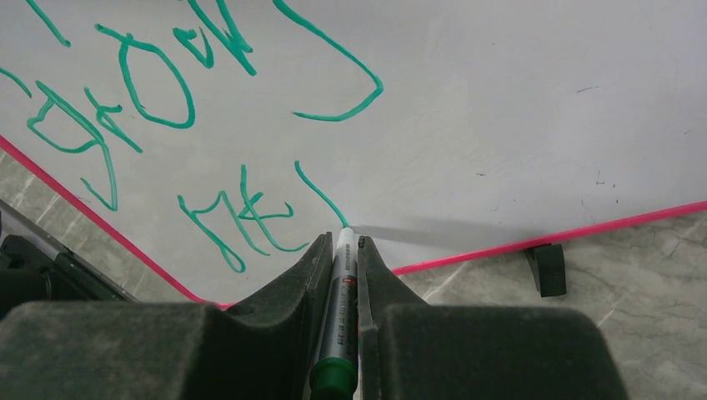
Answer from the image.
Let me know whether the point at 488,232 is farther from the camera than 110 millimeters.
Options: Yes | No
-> Yes
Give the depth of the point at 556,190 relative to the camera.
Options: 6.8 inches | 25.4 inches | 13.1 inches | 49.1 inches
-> 6.8 inches
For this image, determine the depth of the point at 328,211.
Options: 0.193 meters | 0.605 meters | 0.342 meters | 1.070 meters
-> 0.193 meters
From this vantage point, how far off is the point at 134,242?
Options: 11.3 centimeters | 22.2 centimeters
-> 22.2 centimeters
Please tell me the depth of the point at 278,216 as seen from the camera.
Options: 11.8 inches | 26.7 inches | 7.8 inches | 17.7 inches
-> 7.8 inches
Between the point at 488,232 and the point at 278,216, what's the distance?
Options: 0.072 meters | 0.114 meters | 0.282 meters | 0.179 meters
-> 0.114 meters
